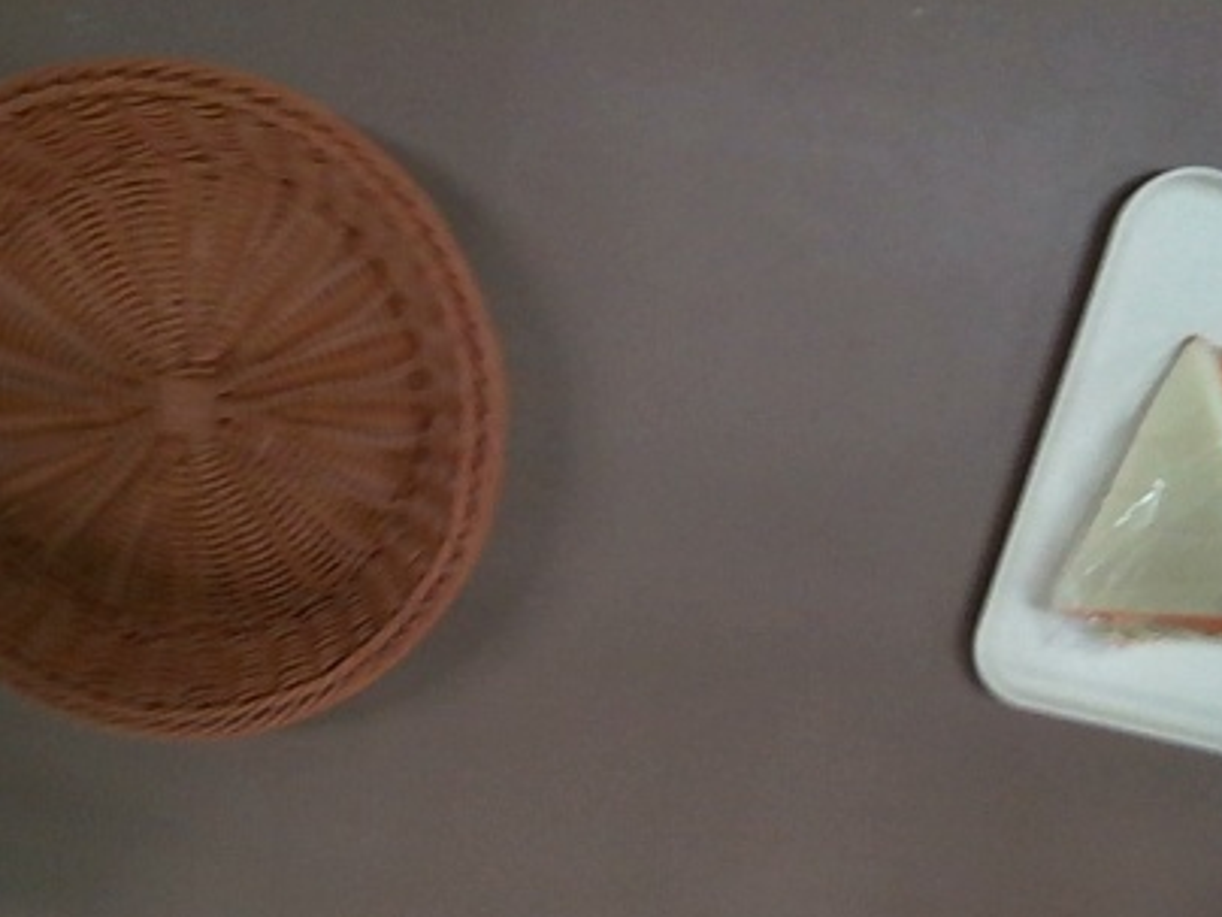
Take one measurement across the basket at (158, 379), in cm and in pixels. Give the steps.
Actual size: about 28.7 cm
Edges: (158, 62), (158, 733)
Size in the image = 733 - 62 = 671 px
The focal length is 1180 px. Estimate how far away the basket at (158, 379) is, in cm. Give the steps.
Distance = focal length * actual size / size in the image = 1180 * 28.7 / 671 = 50.5 cm
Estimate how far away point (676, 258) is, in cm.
54.2
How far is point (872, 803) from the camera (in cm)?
60.2
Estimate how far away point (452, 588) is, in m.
0.513
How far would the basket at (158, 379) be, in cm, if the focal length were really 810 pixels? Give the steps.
Distance = focal length * actual size / size in the image = 810 * 28.7 / 671 = 34.6 cm
